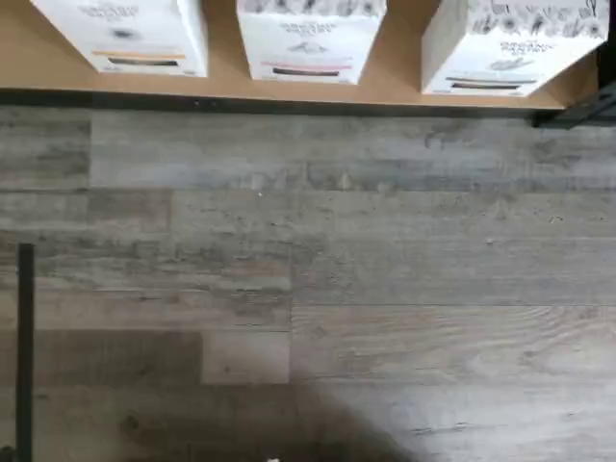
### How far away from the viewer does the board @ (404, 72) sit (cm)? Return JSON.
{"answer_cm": 66.4}

